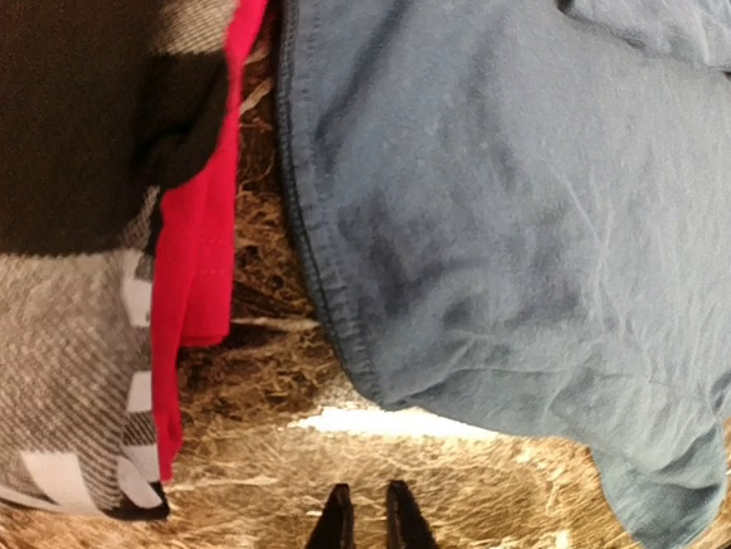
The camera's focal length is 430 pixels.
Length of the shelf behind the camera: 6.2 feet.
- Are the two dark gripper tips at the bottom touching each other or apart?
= Apart, with a gap between them
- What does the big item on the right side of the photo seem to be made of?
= It seems to be made of soft, woven or knitted fabric.
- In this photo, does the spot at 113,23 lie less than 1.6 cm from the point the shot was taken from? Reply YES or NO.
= NO
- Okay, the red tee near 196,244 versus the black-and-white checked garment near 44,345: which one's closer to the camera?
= black-and-white checked garment
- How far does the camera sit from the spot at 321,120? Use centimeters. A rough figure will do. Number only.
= 12
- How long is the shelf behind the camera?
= The shelf behind the camera is 6.2 feet long.
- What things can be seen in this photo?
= There is a blue-grey garment, a black-and-white checked cloth item, some red fabric, a shiny brown patterned surface and two dark gripper tips.
